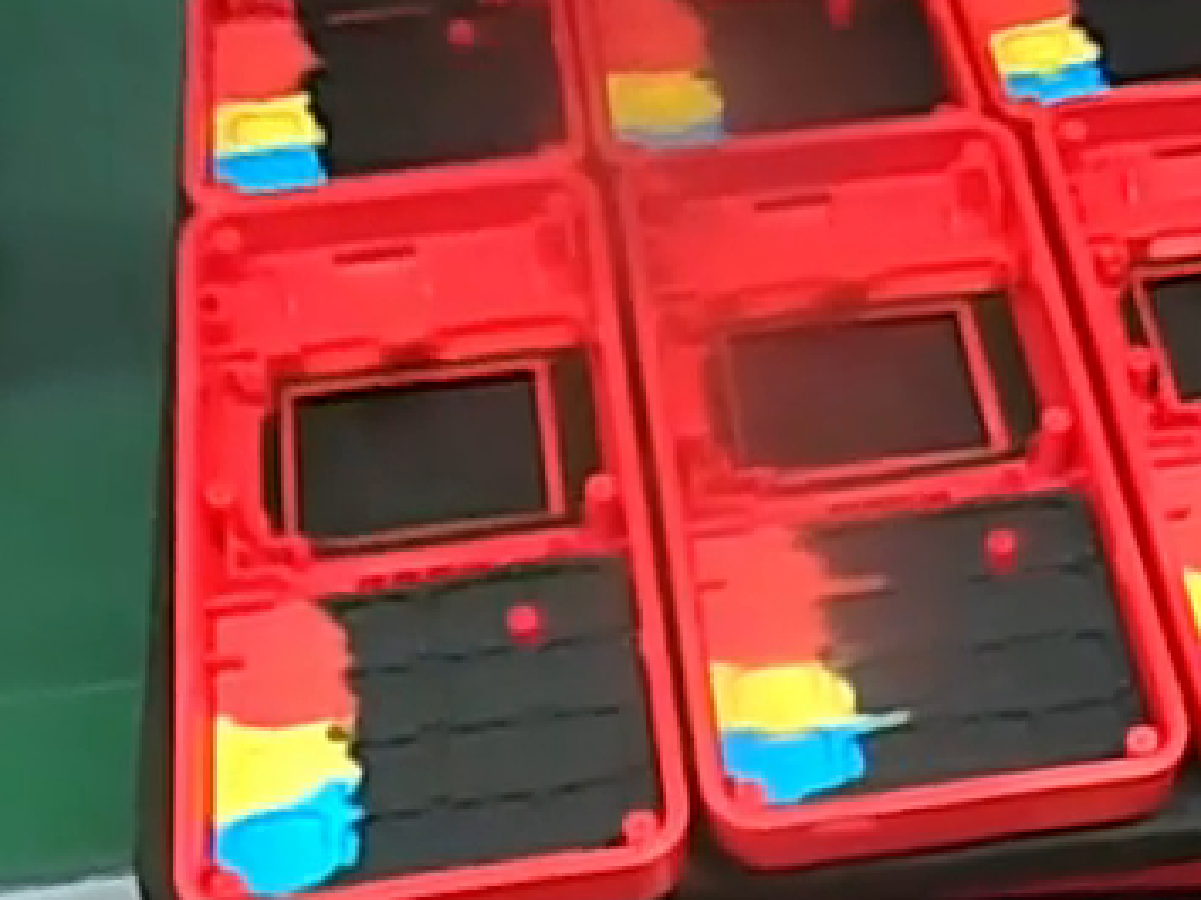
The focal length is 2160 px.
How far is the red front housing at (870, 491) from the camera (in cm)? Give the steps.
Endpoints: (851, 131), (955, 847)
Actual span ~ 10.2 cm
Span in pixels = sqrt((955 - 851)**2 + (847 - 131)**2) = 724 px
Depth = focal length * actual span / span in pixels = 2160 * 10.2 / 724 = 30.4 cm
